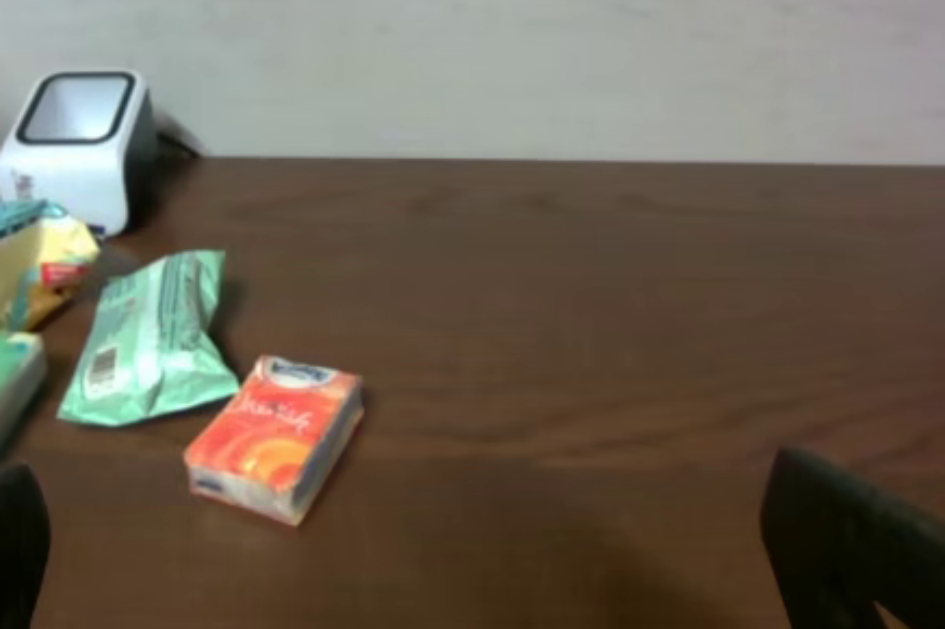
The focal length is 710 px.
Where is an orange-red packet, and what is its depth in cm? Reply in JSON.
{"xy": [261, 456], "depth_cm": 28.4}
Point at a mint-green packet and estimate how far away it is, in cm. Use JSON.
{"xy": [150, 369], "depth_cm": 32.8}
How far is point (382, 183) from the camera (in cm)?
56.6
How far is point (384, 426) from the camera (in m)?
0.336
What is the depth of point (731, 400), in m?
0.348
